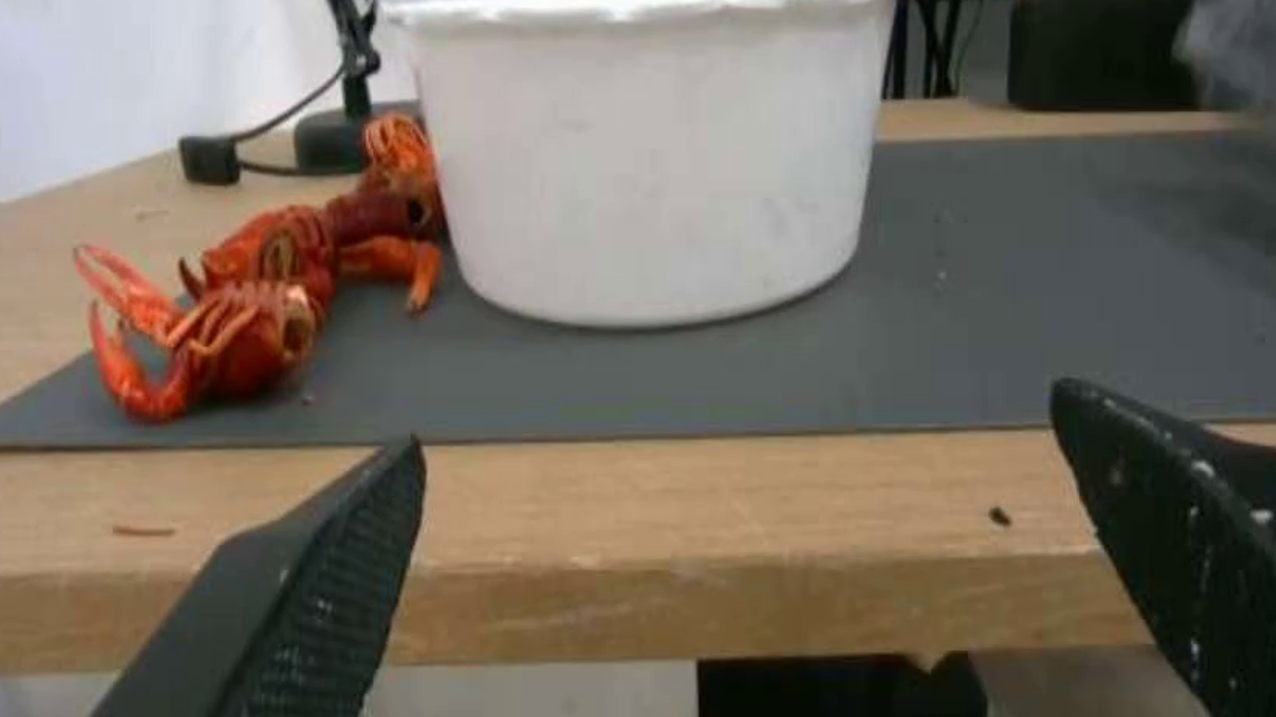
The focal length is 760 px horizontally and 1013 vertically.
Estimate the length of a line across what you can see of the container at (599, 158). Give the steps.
Real span: about 17.0 cm
Opposite edges: (440, 167), (872, 144)
Apparent span = sqrt((872 - 440)^2 + (167 - 144)^2) = 433 px
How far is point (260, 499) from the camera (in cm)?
20.7
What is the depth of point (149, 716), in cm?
6.7
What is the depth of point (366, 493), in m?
0.10
